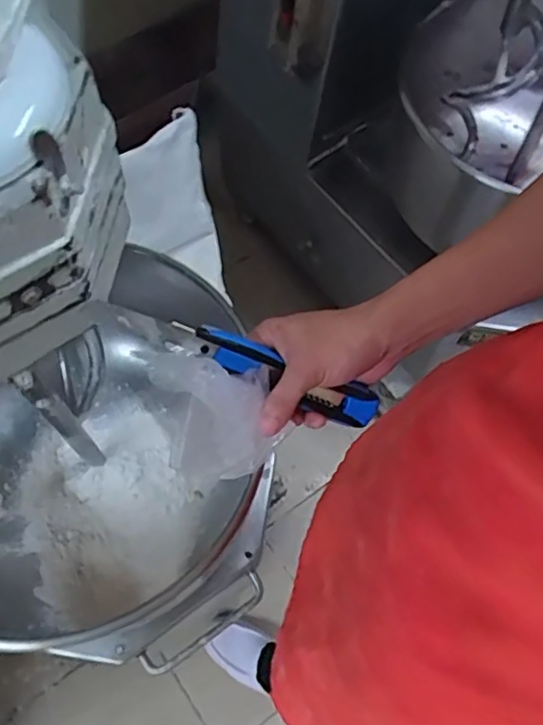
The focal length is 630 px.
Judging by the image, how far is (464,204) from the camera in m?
1.006

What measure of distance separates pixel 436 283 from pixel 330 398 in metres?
0.117

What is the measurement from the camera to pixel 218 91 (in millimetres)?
1393

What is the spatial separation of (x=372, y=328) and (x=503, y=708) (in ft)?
0.819

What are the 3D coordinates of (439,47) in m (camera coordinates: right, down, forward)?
(0.274, -0.512, 1.023)

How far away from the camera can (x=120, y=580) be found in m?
0.818

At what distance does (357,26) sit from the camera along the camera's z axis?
95.6 centimetres

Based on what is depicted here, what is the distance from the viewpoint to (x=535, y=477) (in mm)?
330

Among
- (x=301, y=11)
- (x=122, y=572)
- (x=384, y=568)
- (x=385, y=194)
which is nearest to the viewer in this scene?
(x=384, y=568)

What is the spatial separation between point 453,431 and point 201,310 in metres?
0.441

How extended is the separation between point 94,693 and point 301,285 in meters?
1.077

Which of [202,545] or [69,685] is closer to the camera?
[202,545]

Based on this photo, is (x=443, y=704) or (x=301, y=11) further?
(x=301, y=11)

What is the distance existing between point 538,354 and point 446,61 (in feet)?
2.822

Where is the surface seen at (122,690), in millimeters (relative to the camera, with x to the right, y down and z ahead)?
(-292, 642, 1216)

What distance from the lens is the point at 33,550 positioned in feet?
2.801

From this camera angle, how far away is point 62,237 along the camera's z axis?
0.424m

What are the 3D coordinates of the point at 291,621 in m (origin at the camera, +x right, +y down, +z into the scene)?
(0.021, 0.269, 0.644)

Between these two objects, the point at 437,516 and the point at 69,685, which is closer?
the point at 437,516

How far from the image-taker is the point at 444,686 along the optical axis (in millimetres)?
393

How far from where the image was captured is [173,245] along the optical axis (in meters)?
1.029

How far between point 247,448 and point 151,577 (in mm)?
459

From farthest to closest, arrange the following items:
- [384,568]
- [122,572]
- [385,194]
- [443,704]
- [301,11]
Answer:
1. [385,194]
2. [301,11]
3. [122,572]
4. [384,568]
5. [443,704]
